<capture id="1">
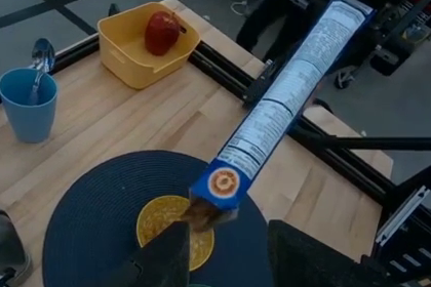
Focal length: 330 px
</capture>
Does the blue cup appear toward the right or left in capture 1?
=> Left.
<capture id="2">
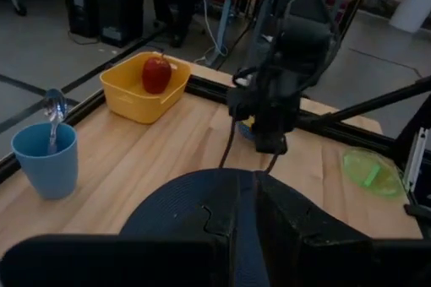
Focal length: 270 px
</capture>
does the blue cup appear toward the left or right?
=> Left.
